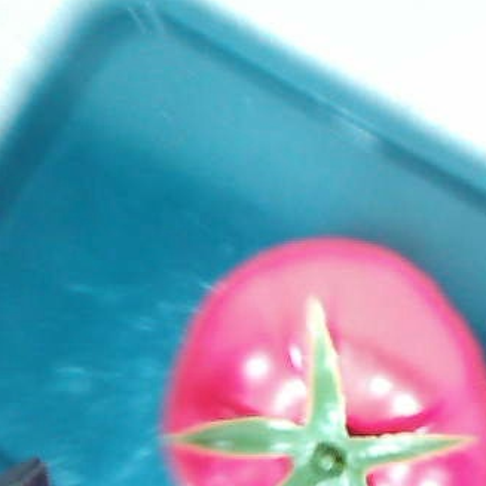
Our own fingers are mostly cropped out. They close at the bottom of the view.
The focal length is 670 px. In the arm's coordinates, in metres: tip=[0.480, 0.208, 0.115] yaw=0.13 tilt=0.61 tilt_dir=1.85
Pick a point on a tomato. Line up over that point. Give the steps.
Tomato: pixel (333, 424)
Going straight down, the gripper lands at: (303, 478)
Error right in the picture ≈ 0.006 m
Error up in the picture ≈ 0.010 m
Picture right, in the arm's axes = (cos(yaw), sin(yaw)) = (cos(0.13), sin(0.13)) = (0.992, 0.130)
Picture up, in the arm's axes = (-sin(yaw), cos(yaw)) = (-0.130, 0.992)
Move = error right × picture right + error up × picture up = 0.006 × (0.992, 0.130) + 0.010 × (-0.130, 0.992) = (0.005, 0.011) m
Goal = tip + move = (0.480, 0.208) + (0.005, 0.011) = (0.485, 0.219) m
Distance to move = √(0.005² + 0.011²) = 0.012 m
Lined up already (within 0.02 m)? 0.012 < 0.02, so yes
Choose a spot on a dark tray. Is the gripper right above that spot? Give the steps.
Dark tray: pixel (174, 147)
Going straight down, the gripper lands at: (303, 478)
Error right in the picture ≈ -0.044 m
Error up in the picture ≈ 0.097 m
Picture right, in the arm's axes = (cos(yaw), sin(yaw)) = (cos(0.13), sin(0.13)) = (0.992, 0.130)
Picture up, in the arm's axes = (-sin(yaw), cos(yaw)) = (-0.130, 0.992)
Move = error right × picture right + error up × picture up = -0.044 × (0.992, 0.130) + 0.097 × (-0.130, 0.992) = (-0.056, 0.091) m
Goal = tip + move = (0.480, 0.208) + (-0.056, 0.091) = (0.424, 0.299) m
Distance to move = √((-0.056)² + 0.091²) = 0.107 m
Lined up (within 0.02 m)? 0.107 ≥ 0.02, so no
